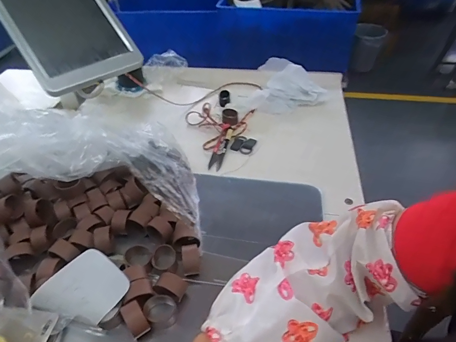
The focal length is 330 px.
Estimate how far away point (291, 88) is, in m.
0.648
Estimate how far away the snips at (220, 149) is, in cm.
57.4
